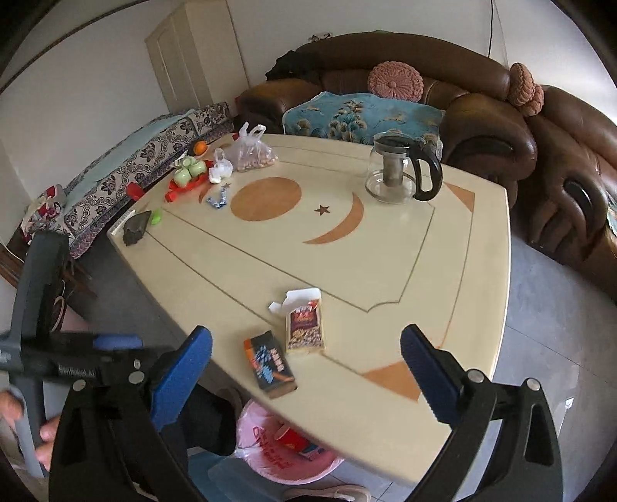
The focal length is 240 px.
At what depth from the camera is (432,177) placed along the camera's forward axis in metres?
0.43

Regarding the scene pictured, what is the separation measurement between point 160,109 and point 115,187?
217.0 centimetres

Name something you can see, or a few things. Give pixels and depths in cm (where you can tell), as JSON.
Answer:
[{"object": "glass teapot", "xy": [401, 174]}, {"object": "nut snack box", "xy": [305, 330], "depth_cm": 35.8}, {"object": "red tray", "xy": [190, 186], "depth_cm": 73.5}, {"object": "pink-lined bin", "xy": [266, 460], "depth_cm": 43.2}, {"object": "dark wrapper", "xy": [135, 228], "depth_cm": 62.9}]

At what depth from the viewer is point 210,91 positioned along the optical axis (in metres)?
1.93

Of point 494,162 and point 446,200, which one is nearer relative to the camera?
point 446,200

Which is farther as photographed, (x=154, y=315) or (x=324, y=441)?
(x=154, y=315)

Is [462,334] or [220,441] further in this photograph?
[220,441]

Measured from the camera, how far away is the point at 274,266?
47.7cm

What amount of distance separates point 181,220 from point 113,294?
50.33 inches

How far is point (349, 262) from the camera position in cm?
45.2

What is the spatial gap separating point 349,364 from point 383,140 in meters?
0.45

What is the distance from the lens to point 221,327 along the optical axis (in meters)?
0.41

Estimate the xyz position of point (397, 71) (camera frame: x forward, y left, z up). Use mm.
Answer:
(1036, -570, 1177)

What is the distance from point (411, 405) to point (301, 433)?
17.0 cm

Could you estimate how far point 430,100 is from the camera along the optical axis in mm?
1052

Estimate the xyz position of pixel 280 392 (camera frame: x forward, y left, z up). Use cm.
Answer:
(31.5, 3.8, -19.7)

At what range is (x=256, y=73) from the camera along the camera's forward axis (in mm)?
2047

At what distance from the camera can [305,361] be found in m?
0.35
